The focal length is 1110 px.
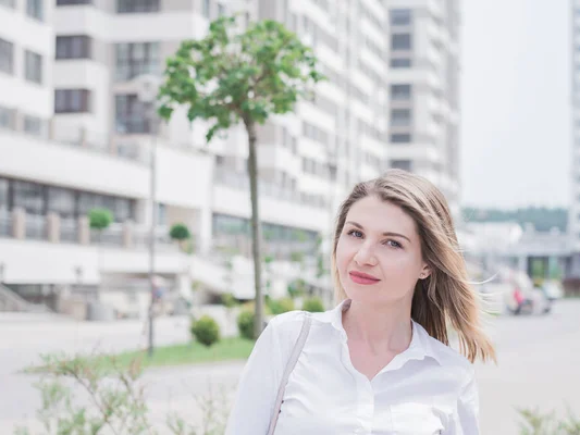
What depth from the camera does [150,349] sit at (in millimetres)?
21009

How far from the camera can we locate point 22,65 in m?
40.1

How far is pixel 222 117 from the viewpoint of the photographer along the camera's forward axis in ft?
59.8

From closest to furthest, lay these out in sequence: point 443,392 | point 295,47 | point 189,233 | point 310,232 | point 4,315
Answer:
1. point 443,392
2. point 295,47
3. point 4,315
4. point 189,233
5. point 310,232

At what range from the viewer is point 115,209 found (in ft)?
151

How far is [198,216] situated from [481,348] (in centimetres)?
4799

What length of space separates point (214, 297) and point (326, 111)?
26.6 m

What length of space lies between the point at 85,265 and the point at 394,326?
38238mm

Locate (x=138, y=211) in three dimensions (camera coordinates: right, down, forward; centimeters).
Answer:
(-645, -26, 4733)

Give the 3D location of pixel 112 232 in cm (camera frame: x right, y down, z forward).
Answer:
(-686, 57, 4292)

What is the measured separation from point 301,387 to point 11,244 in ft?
114

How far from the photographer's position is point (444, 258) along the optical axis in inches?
130

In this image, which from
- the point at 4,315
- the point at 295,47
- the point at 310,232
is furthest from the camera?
the point at 310,232

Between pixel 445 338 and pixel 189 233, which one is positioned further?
pixel 189 233

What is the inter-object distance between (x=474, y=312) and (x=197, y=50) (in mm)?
15903

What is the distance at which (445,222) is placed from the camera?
3.26m

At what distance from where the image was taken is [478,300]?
11.5ft

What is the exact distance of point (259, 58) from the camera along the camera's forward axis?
60.3 feet

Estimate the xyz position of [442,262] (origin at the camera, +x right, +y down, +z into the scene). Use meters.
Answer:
(0.45, 0.13, 3.31)

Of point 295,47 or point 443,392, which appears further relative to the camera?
point 295,47

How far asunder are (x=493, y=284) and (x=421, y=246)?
5386 cm

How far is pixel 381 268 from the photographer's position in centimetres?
312

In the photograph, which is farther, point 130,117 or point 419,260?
point 130,117
